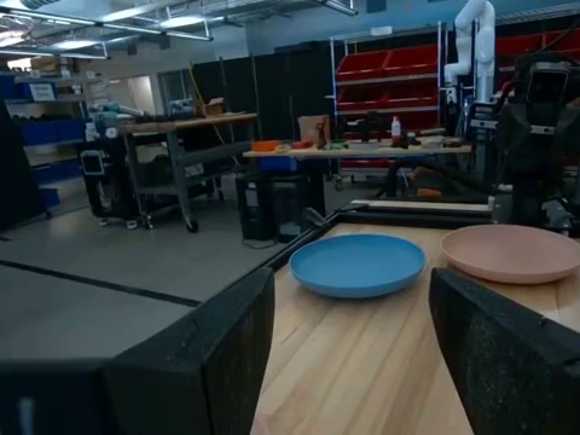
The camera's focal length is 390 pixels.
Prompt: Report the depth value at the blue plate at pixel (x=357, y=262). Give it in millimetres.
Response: 613

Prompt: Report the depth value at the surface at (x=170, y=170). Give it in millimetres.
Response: 4080

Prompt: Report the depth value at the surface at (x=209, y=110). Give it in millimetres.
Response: 4263

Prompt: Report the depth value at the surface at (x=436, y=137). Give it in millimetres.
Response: 3108

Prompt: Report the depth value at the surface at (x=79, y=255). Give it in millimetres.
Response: 3593

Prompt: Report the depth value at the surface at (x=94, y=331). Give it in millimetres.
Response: 2283

